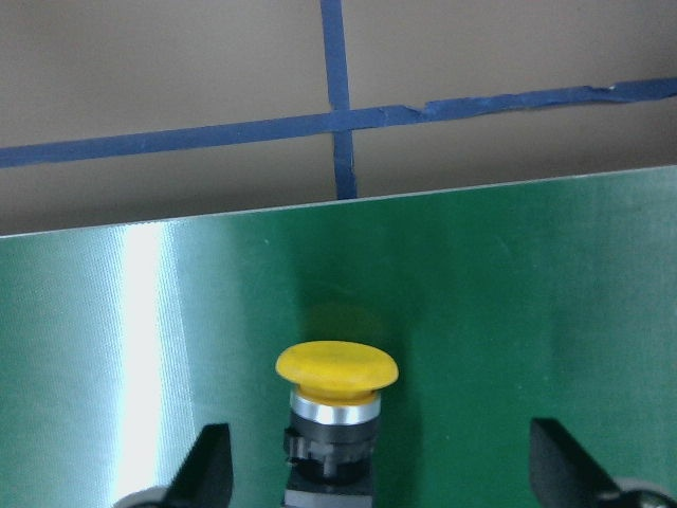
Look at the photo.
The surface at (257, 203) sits 247mm from the camera.
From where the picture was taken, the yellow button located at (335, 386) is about 157mm away.
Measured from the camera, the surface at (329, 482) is 158mm away.
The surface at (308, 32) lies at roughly 241mm from the camera.
